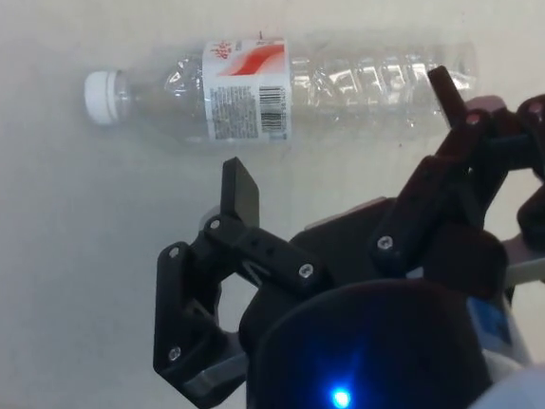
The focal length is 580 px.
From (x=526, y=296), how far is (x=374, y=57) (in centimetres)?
27.5

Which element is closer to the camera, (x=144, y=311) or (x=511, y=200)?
(x=511, y=200)

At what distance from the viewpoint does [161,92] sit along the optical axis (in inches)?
13.11

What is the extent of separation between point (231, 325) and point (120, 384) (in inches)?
4.99

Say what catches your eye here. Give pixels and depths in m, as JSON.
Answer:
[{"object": "bottle", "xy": [284, 89], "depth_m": 0.317}]

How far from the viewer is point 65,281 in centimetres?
46.5

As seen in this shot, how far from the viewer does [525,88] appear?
389mm

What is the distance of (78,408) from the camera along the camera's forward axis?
21.48 inches

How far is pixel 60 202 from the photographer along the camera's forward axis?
426 mm

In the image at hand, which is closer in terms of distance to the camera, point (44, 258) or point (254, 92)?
point (254, 92)

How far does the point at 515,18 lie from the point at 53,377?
18.46 inches

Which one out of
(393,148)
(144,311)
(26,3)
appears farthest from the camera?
(144,311)

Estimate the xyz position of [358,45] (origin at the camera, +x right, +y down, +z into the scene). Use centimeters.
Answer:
(5.5, -10.2, 37.0)

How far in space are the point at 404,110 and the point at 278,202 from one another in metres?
0.13

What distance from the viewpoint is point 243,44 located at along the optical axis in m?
0.33

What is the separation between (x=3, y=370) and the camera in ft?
1.69

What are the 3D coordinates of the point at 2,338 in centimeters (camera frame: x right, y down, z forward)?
(-23.1, 11.5, 49.6)

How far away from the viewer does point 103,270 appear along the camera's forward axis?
0.46 meters
